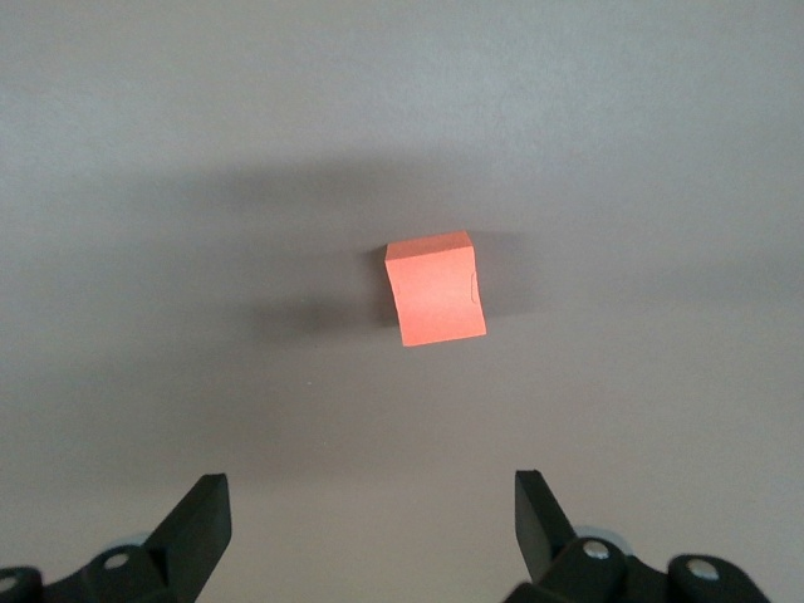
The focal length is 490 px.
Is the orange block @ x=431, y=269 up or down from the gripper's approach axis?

up

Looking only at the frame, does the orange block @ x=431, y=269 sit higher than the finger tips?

yes

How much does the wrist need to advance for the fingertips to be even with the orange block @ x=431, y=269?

167 millimetres

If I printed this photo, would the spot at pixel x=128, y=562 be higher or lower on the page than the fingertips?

lower

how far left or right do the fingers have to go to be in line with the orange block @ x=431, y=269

right by 30 millimetres

